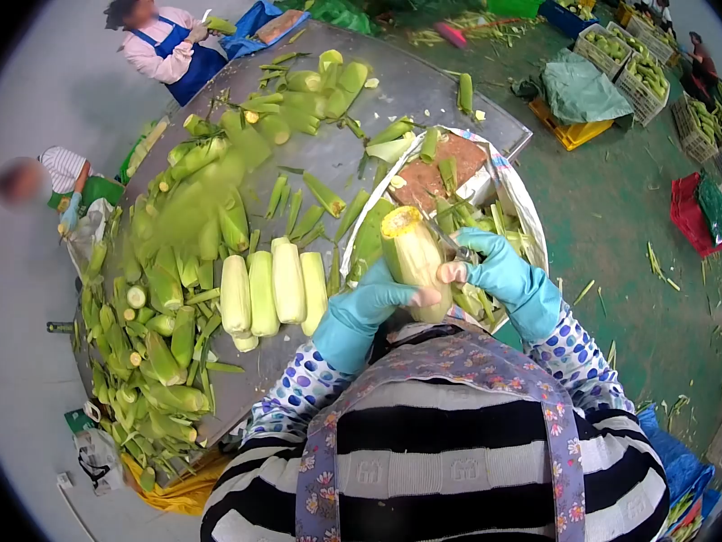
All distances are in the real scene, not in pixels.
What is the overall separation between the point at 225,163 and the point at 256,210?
8.13 inches

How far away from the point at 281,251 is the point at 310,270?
76 millimetres

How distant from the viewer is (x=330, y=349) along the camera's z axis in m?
0.367

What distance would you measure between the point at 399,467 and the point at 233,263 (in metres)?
0.544

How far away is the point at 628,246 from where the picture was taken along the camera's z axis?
1.238 m

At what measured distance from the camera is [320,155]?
0.717m

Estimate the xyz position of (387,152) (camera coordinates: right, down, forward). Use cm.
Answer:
(6.1, -28.1, 61.8)

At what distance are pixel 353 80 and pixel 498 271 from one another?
0.690 metres

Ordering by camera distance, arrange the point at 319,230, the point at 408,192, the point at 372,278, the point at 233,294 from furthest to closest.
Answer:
the point at 319,230, the point at 408,192, the point at 233,294, the point at 372,278

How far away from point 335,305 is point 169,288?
58.5cm

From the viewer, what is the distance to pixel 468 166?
1.859 feet

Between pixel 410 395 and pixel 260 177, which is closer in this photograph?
pixel 410 395

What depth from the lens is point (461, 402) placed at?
0.186 metres

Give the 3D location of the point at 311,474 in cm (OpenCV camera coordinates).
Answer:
(-3.8, 14.8, 16.2)

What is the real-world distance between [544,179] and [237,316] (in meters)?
1.807

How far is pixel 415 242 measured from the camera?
29.3 cm

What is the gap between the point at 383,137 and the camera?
25.71 inches

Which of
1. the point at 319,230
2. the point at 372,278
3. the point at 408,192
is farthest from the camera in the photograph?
the point at 319,230

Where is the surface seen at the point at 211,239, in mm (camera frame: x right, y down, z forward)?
(-433, -91, 717)

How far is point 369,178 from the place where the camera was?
66.8cm

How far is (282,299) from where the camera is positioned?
549mm

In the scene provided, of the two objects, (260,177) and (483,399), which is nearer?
(483,399)

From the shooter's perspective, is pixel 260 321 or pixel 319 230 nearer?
pixel 260 321
